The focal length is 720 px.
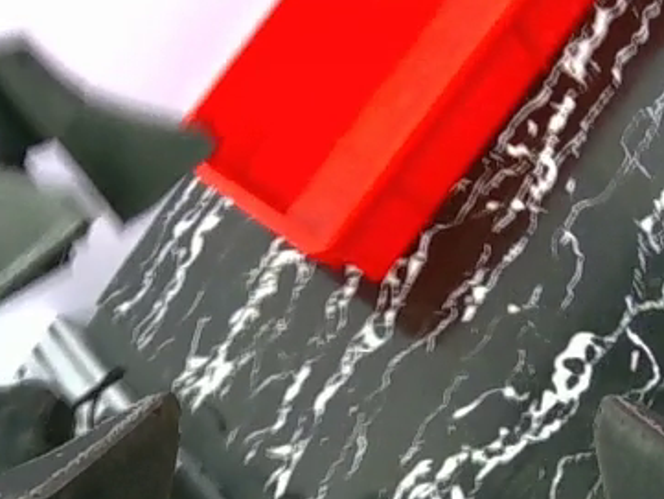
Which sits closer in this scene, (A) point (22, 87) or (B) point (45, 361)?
(A) point (22, 87)

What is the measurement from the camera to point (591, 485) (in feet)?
1.195

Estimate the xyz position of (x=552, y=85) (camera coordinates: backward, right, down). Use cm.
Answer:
(-53.6, 16.4, -12.1)

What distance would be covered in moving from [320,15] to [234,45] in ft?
0.538

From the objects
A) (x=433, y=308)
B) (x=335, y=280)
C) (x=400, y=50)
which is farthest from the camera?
(x=400, y=50)

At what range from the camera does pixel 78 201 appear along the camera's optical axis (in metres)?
0.250

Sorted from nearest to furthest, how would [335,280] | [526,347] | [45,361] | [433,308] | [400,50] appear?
[526,347], [433,308], [335,280], [400,50], [45,361]

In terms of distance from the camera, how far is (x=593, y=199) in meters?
0.461

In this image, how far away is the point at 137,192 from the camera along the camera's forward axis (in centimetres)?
34.0

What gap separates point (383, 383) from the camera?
49.1cm

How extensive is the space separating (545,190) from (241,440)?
293 millimetres

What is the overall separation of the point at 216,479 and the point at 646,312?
1.113 ft

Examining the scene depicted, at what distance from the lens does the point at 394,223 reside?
0.516m

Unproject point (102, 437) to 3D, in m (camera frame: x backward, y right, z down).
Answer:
(-0.119, -0.037, 0.031)

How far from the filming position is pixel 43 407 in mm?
511

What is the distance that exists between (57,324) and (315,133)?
373mm

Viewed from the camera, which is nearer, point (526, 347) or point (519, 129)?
point (526, 347)

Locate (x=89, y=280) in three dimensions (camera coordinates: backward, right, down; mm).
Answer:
(-844, -274, 37)

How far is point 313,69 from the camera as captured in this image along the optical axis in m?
0.739

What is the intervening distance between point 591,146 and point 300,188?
28.0 centimetres

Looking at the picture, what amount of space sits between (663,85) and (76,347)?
2.018 feet

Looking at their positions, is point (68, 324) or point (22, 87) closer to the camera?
point (22, 87)

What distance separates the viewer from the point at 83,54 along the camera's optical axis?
2.551 feet
